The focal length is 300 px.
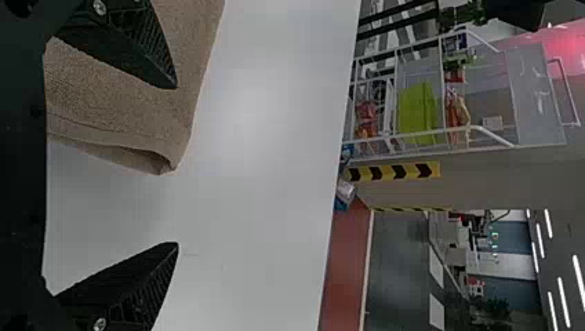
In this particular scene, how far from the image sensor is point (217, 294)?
1.142ft

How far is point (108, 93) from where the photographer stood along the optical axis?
256mm

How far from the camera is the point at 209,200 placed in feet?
1.148

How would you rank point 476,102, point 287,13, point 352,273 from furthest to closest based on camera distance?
point 352,273, point 476,102, point 287,13

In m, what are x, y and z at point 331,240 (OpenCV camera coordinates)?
(0.284, 0.624, 2.448)

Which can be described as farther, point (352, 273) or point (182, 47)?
point (352, 273)

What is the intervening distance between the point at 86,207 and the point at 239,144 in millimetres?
194

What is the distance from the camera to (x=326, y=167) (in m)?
0.611

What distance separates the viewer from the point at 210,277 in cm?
34.2

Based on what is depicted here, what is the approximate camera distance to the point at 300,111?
1.776ft

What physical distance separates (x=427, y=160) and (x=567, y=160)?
81.8cm

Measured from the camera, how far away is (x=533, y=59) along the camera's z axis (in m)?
1.783

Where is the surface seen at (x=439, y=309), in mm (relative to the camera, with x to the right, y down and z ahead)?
(3078, 3145, 6425)

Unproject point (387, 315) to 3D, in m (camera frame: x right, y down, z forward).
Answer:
(1.049, 1.762, 3.474)

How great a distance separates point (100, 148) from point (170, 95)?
0.090 m

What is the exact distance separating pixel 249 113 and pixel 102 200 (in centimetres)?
22.0

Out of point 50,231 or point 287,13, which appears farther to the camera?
point 287,13

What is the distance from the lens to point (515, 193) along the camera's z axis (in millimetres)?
2305

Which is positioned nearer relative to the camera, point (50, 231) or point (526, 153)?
point (50, 231)

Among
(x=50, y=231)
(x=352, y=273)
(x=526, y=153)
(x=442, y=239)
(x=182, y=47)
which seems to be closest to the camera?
(x=50, y=231)

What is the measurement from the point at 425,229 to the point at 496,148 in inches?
187.38

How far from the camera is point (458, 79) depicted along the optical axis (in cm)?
191.1

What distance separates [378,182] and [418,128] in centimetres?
99.6
